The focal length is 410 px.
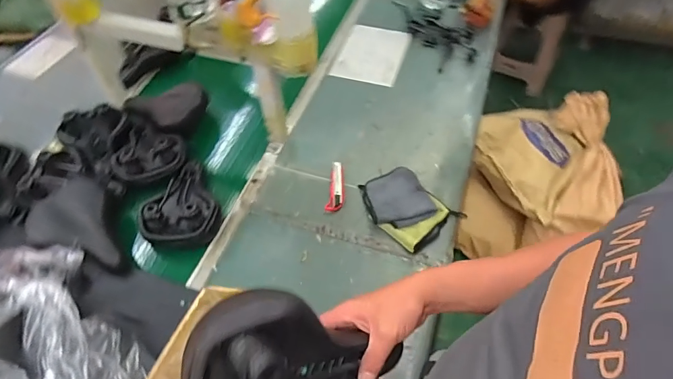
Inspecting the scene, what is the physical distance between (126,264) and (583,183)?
1.490 m

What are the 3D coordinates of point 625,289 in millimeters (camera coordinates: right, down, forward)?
(167, 58, 236)

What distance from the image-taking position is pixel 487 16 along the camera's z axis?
147.5 cm

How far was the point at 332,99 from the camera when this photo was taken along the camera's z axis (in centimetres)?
121.4

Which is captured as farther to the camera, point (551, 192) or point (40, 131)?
point (551, 192)

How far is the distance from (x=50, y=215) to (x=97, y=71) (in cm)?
47.0

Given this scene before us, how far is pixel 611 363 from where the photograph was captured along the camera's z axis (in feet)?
0.713

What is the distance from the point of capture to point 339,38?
1513 millimetres

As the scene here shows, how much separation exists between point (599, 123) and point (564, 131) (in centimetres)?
12.0

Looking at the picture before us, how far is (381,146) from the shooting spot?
3.767 ft

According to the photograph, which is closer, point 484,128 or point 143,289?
point 143,289

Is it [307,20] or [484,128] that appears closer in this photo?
[307,20]

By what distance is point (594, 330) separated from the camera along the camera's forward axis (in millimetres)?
240

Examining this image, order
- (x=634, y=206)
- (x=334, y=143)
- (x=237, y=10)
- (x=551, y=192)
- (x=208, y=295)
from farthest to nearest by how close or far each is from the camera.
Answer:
(x=551, y=192), (x=334, y=143), (x=237, y=10), (x=208, y=295), (x=634, y=206)

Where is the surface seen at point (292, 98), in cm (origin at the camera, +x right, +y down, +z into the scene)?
(-15.2, -31.2, 140.5)

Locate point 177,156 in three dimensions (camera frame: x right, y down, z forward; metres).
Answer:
(-0.424, -0.087, 1.085)

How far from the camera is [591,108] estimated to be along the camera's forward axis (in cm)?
149.4

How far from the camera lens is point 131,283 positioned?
3.032ft

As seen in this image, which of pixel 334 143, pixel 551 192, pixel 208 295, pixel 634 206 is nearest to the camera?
pixel 634 206

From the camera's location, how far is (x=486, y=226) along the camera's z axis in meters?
1.594

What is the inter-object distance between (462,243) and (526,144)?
44.8 cm

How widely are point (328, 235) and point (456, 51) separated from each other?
2.684 feet

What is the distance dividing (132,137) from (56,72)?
0.312 meters
